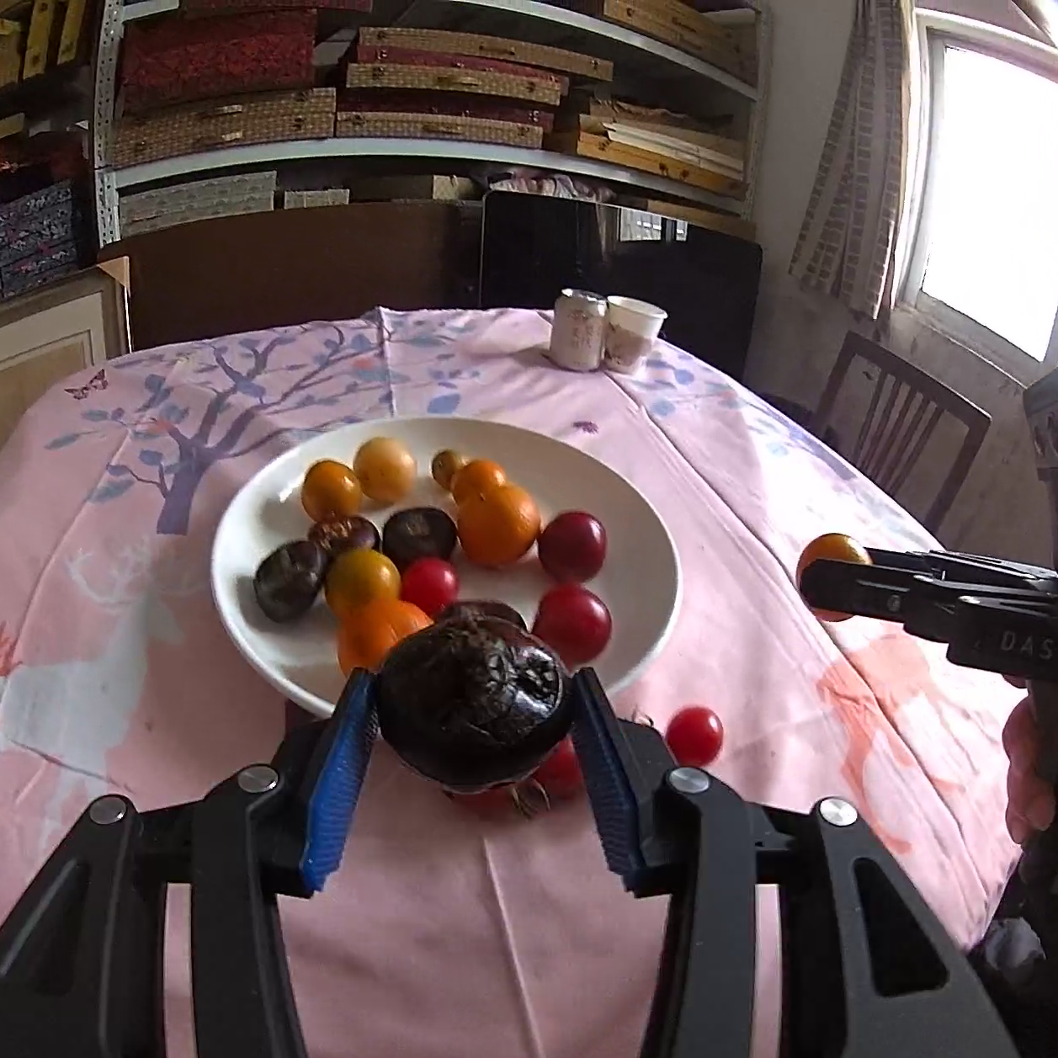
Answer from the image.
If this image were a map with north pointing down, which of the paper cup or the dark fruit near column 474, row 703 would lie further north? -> The dark fruit
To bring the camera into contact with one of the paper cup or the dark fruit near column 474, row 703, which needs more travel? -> The paper cup
